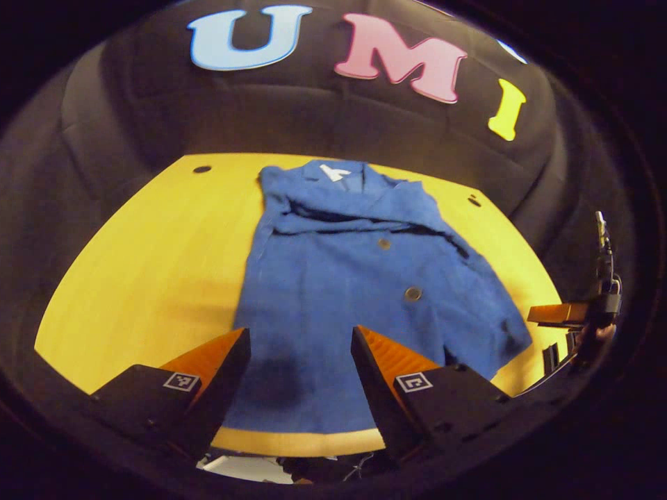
### Which one is more distant from the lens: point column 175, row 303 or point column 426, row 167?
A. point column 426, row 167
B. point column 175, row 303
A. point column 426, row 167

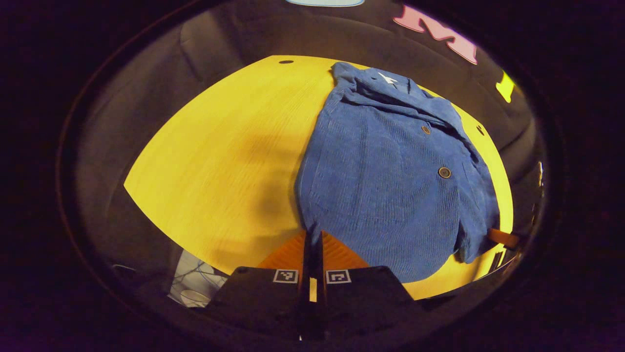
### Which one is more distant from the lens: point column 394, row 238 or point column 363, row 130?
A. point column 394, row 238
B. point column 363, row 130
B. point column 363, row 130

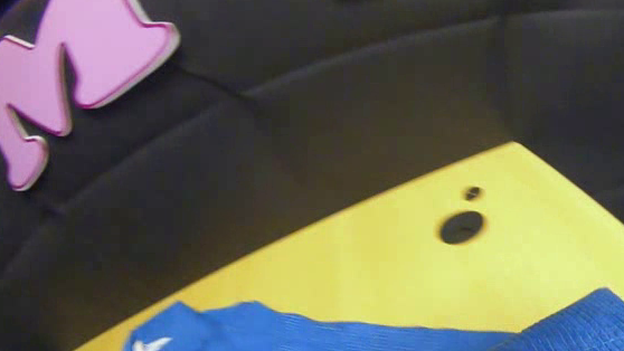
### Which one is more distant from the lens: point column 206, row 48 or point column 181, row 276?
A. point column 206, row 48
B. point column 181, row 276
B. point column 181, row 276

